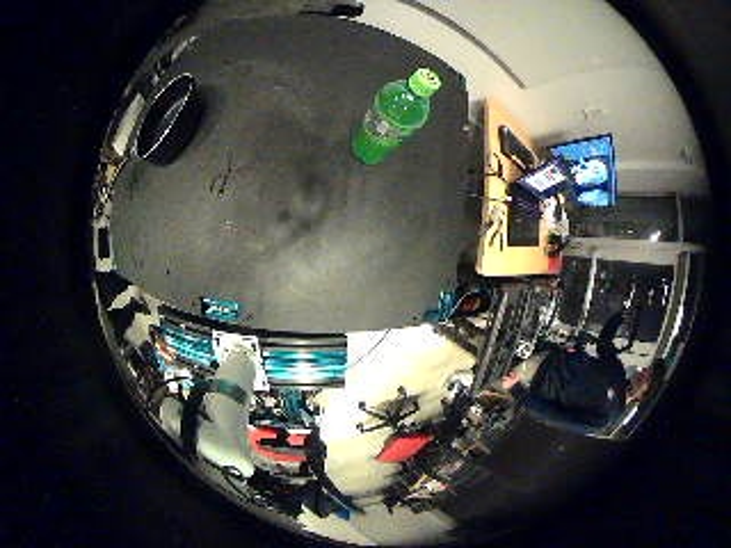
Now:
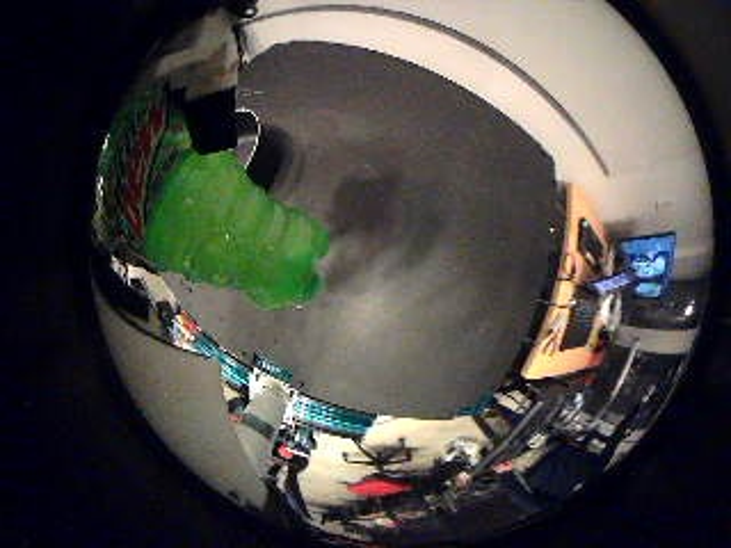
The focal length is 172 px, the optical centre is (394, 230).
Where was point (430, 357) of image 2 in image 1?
[373, 252]
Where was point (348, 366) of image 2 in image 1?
[293, 281]
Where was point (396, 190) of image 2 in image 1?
[306, 107]
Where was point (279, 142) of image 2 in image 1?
[204, 100]
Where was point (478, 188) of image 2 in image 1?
hidden
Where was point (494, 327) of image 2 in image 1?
[430, 217]
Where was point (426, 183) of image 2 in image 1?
[333, 98]
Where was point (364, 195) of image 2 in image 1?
[278, 116]
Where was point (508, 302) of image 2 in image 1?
[437, 192]
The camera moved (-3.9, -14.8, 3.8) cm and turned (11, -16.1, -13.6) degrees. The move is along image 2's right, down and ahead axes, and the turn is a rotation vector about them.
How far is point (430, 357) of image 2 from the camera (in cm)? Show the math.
Match in image 1: (373, 252)
Lens distortion: too large to triangulate
Depth ≈ 29.8 cm
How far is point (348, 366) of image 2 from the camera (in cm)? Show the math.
Match in image 1: (293, 281)
Lens distortion: too large to triangulate
Depth ≈ 26.9 cm
